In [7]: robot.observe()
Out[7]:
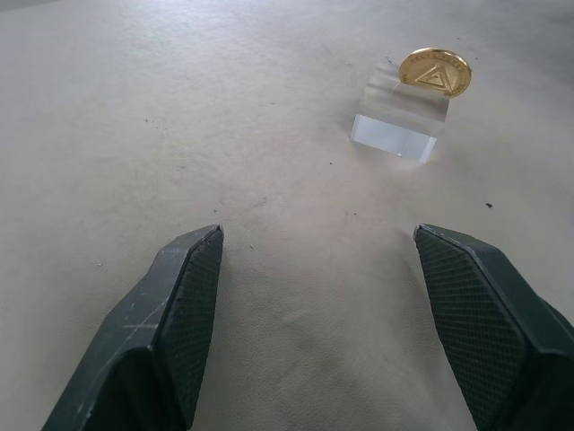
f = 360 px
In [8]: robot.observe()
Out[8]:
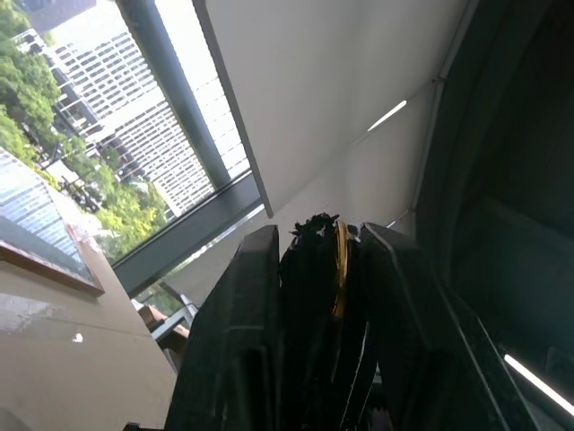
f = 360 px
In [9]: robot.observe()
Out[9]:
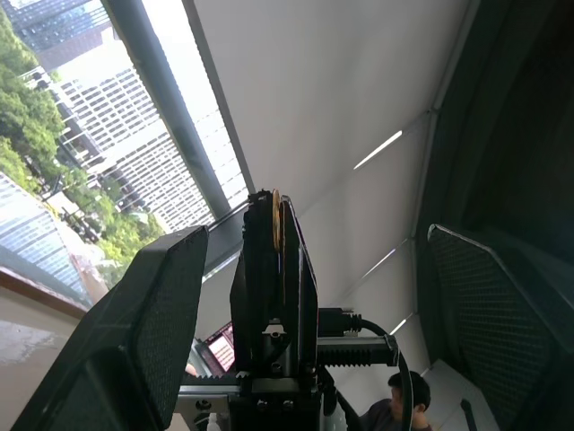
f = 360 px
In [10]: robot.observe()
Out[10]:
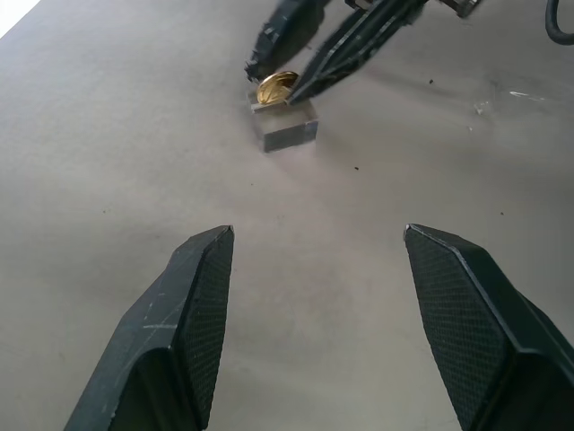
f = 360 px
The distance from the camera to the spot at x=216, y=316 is 8 centimeters.
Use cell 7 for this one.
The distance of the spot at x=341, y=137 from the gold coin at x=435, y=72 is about 4 centimeters.
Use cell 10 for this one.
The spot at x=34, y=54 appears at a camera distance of 18 centimeters.
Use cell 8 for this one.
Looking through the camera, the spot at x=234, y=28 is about 94 centimeters away.
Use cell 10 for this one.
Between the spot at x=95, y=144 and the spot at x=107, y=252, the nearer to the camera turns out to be the spot at x=107, y=252.
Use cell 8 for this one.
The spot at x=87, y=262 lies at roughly 62 centimeters from the camera.
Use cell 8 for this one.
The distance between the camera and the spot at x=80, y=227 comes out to 71 centimeters.
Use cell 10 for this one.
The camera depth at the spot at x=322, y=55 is 17 centimeters.
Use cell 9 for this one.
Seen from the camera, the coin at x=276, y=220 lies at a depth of 13 centimeters.
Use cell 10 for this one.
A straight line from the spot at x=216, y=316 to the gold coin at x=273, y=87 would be 13 centimeters long.
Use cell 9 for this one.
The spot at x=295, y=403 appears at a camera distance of 13 centimeters.
